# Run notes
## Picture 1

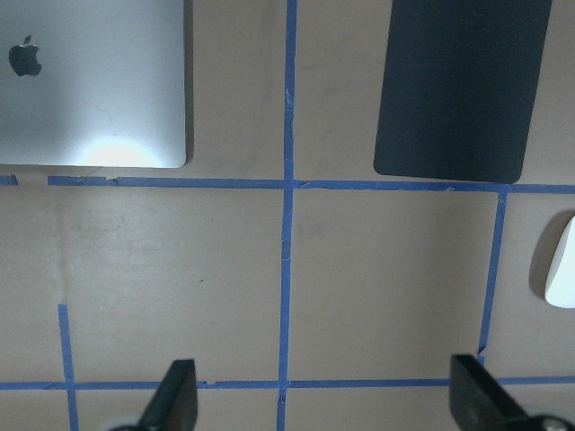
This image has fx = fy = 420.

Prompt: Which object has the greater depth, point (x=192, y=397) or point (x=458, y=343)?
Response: Of point (x=192, y=397) and point (x=458, y=343), the one sitting further away is point (x=458, y=343).

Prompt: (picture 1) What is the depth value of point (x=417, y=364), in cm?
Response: Looking through the camera, point (x=417, y=364) is about 50cm away.

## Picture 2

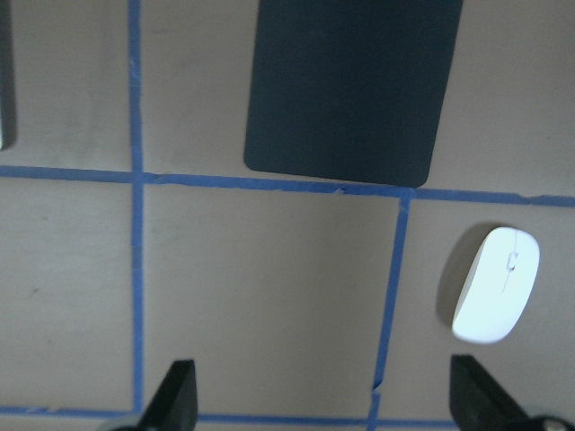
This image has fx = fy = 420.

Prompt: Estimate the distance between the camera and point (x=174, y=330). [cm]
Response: Looking through the camera, point (x=174, y=330) is about 40cm away.

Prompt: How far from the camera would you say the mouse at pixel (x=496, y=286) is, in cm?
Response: The picture puts the mouse at pixel (x=496, y=286) at a depth of 37cm.

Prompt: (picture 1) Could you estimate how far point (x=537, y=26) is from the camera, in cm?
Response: From the lens, point (x=537, y=26) is about 42cm away.

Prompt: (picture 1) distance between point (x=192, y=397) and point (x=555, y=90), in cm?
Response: A string stretched from point (x=192, y=397) to point (x=555, y=90) would measure 47cm.

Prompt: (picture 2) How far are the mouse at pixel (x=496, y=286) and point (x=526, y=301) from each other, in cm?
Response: Between the mouse at pixel (x=496, y=286) and point (x=526, y=301), the distance is 6cm.

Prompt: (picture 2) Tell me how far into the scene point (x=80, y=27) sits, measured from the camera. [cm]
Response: The depth of point (x=80, y=27) is 33cm.

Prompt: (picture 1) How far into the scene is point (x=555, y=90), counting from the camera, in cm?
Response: From where the picture was taken, point (x=555, y=90) is about 44cm away.

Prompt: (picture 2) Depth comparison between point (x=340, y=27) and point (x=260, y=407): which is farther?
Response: Of the two, point (x=340, y=27) and point (x=260, y=407), the farther is point (x=260, y=407).

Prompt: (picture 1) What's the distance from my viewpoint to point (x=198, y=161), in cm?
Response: From the lens, point (x=198, y=161) is about 44cm away.

